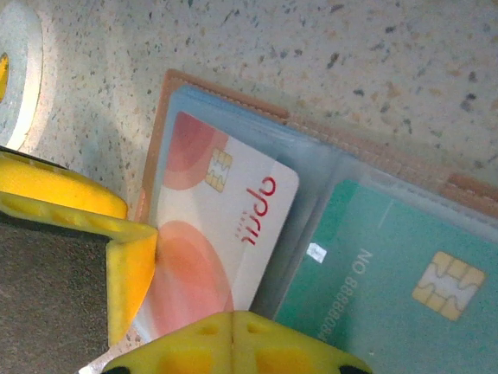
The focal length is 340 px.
> When pixel columns are numbered from the left, which object has the smaller column index, the white disc or the teal card @ (381,286)?
the white disc
> If you numbered the white disc and the teal card @ (381,286) from left to right, which would get number 1: the teal card @ (381,286) or the white disc?
the white disc
> Suppose the teal card @ (381,286) were placed in the white disc's spot. Would it appear larger in the camera image than it does now?
no
> If a robot cleared objects in order of distance from the camera, farthest first, would the white disc be cleared before the teal card @ (381,286)?
yes
